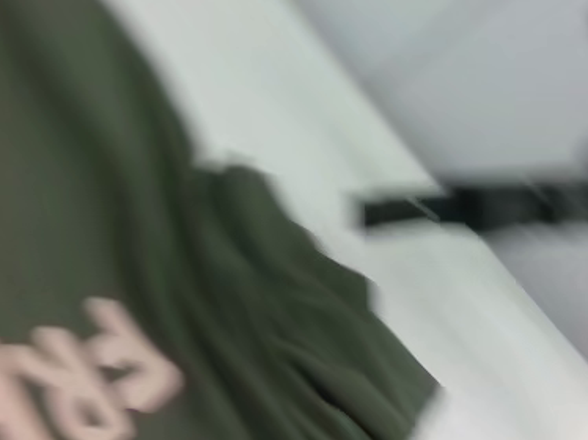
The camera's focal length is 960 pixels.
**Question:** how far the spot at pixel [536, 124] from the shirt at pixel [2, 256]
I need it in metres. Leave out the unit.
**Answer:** 0.590

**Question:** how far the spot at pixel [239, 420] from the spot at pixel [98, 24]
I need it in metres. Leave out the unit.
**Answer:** 0.234

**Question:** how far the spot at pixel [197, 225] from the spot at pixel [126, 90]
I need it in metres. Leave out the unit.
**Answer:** 0.087

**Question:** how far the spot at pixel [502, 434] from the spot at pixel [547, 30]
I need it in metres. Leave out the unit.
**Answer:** 0.381

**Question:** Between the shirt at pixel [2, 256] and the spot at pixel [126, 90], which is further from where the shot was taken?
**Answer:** spot at pixel [126, 90]

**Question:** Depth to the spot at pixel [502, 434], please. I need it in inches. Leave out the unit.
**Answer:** 23.5

